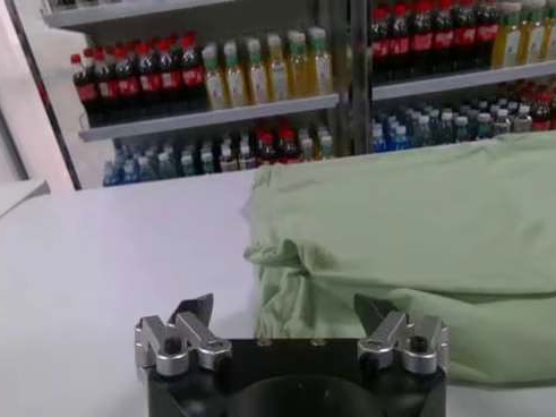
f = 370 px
> I want to know how far the shirt at <442, 239> is from the camera.
The camera is 319 mm from the shirt at <442, 239>.
> which one closer to camera, the spot at pixel <217, 35> or the spot at pixel <516, 271>?
the spot at pixel <516, 271>
> How far does the spot at pixel <225, 101> lie from the point of view of this shot?
Approximately 1262 mm.
> Which is at a greater distance from the camera, the spot at pixel <518, 180> or the spot at pixel <482, 274>?
The spot at pixel <518, 180>.
> The spot at pixel <217, 35> from the shirt at <442, 239>, distance?
It comes to 1389 mm.
> Depth-wise, which is further back, the spot at pixel <518, 363> or the spot at pixel <199, 42>?
Probably the spot at pixel <199, 42>.
